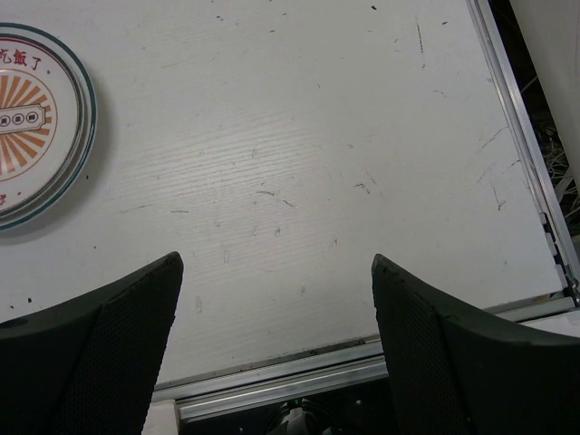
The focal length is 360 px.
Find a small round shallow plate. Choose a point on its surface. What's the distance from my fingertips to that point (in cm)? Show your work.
Where the fingertips would meet: at (275, 262), depth ≈ 14.9 cm
Small round shallow plate: at (47, 92), depth ≈ 32.6 cm
Ahead = object depth - fingertip depth = 32.6 - 14.9 = 17.7 cm
Right of the fingertips ≈ -21.9 cm
Down from the fingertips ≈ -13.7 cm
Distance = sqrt(ahead^2 + right^2 + down^2) = sqrt(17.7^2 + (-21.9)^2 + (-13.7)^2) = 31.3 cm
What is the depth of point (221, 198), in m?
0.320
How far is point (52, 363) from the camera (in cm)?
6.8
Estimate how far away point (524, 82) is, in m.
0.374
